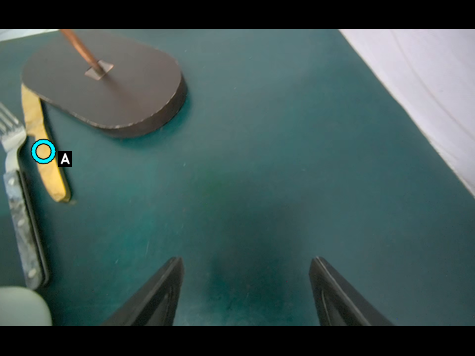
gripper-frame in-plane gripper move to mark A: left 22.1 cm, up 2.8 cm
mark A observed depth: 18.1 cm
